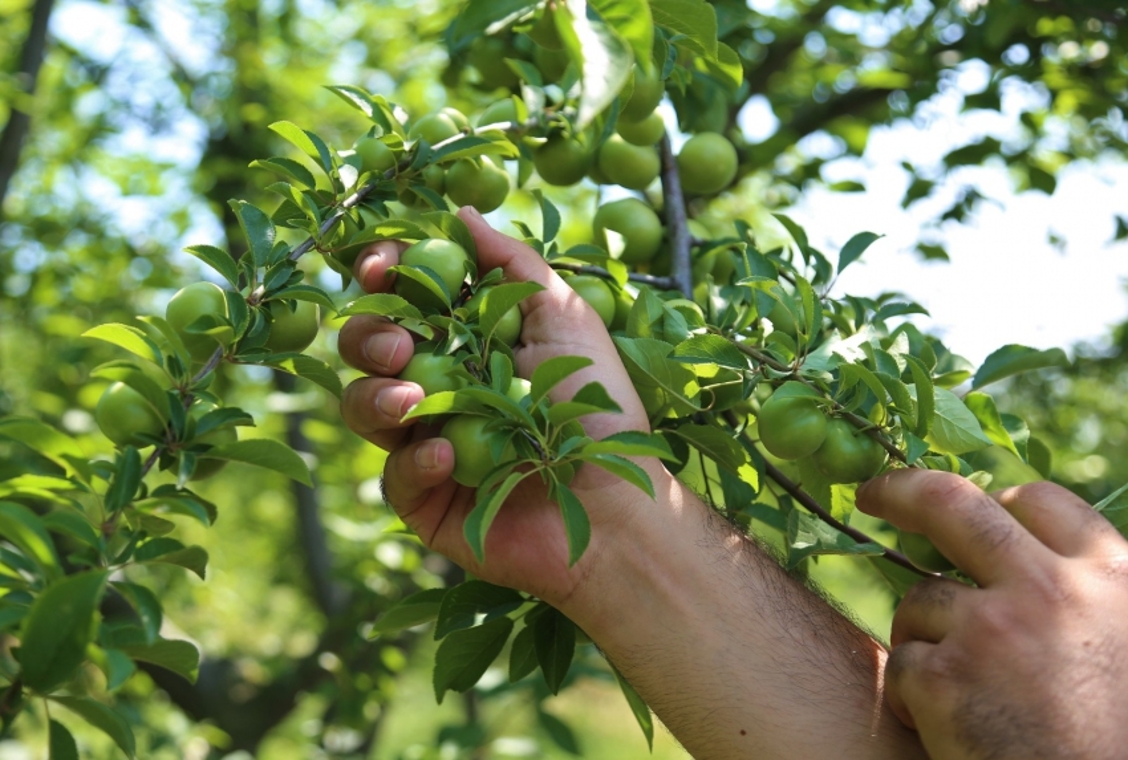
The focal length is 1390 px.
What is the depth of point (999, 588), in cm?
56.4
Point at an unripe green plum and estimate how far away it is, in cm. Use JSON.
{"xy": [193, 312], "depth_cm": 56.3}
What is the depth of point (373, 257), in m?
0.592
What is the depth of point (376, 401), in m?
0.569
